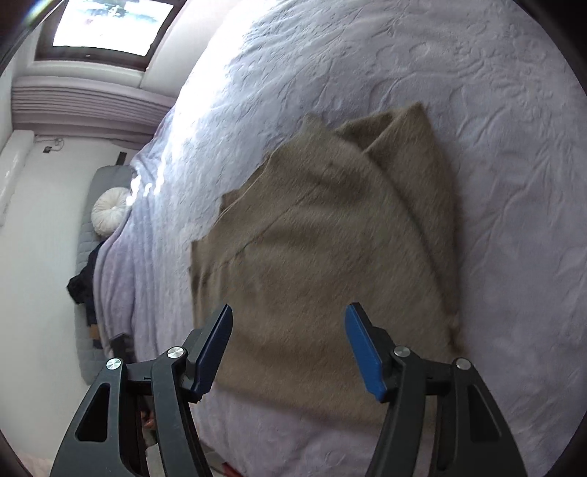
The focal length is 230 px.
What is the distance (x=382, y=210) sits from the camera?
6.28 inches

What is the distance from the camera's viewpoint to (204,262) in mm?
386

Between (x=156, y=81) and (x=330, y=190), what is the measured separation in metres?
1.95

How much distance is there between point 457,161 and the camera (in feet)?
0.40

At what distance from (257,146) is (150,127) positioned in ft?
6.50

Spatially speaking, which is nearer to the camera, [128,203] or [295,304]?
[295,304]

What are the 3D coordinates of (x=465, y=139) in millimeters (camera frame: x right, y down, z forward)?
(131, -81, 115)

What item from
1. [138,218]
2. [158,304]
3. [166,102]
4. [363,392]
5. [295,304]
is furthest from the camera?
[166,102]

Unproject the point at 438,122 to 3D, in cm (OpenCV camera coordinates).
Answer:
(11.9, -10.1, 13.0)

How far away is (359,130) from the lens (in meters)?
0.18

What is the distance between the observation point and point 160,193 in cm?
84.2

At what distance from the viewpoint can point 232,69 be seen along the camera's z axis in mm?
448

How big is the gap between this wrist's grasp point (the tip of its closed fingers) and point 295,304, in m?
0.10

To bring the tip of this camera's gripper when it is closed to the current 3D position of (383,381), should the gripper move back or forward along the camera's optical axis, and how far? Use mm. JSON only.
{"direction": "back", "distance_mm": 63}

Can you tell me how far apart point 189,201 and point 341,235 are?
18.20 inches

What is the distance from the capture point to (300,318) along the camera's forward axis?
21.5 cm

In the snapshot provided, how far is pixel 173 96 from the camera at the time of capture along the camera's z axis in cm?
138.5

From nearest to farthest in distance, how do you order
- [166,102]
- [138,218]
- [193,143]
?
1. [193,143]
2. [138,218]
3. [166,102]

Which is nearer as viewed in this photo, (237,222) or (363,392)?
(363,392)

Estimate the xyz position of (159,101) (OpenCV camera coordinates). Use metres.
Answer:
(-1.054, -1.192, 1.321)

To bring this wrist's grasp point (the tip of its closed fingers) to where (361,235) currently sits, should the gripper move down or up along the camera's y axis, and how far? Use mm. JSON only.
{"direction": "up", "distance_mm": 47}

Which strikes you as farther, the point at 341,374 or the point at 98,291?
the point at 98,291

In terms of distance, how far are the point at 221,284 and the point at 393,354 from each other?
11.70 inches

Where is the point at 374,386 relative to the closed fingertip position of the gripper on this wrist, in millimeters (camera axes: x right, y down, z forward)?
(31, 16, -59)

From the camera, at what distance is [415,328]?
12.8 cm

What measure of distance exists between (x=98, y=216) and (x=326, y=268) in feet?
5.03

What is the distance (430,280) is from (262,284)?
185 millimetres
